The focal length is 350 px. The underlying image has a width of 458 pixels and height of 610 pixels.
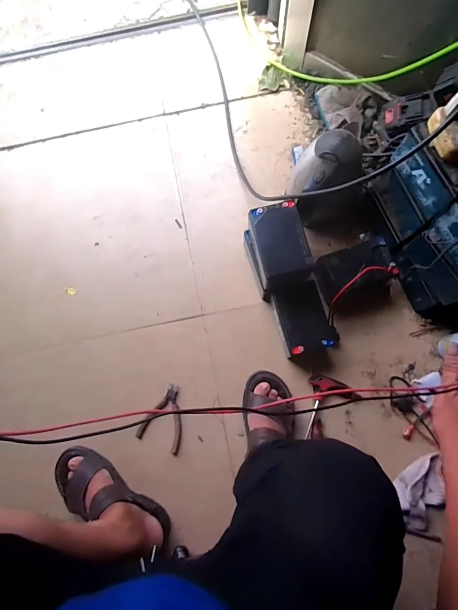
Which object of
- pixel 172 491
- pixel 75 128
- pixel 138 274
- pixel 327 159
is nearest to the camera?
pixel 327 159

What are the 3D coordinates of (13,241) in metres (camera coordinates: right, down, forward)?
(-0.580, -0.171, 0.951)

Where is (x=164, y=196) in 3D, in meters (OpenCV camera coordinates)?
(-0.172, -0.288, 0.939)

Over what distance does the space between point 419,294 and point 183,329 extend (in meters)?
0.564

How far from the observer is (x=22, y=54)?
1075mm

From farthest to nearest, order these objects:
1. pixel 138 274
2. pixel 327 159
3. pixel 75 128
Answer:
pixel 75 128 → pixel 138 274 → pixel 327 159

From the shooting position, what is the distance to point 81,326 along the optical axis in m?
0.910

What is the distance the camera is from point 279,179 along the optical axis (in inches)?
37.00

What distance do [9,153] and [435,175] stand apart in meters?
1.075

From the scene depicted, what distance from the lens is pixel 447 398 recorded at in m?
0.433

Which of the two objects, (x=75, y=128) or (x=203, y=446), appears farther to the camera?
(x=75, y=128)

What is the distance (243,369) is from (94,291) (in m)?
0.434

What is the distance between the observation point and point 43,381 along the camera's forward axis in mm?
876

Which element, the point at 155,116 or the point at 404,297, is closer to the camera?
the point at 404,297

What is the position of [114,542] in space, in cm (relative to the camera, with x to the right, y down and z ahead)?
(-20.5, 42.6, 63.3)

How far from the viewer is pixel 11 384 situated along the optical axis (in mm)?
871

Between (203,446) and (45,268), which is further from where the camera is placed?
(45,268)

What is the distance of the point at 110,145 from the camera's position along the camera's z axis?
3.230 feet

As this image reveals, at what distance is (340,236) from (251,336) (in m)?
0.340

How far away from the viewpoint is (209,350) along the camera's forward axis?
85.7cm

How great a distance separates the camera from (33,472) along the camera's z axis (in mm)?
823

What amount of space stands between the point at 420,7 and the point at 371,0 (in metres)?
0.107

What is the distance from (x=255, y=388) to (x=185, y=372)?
17.8cm
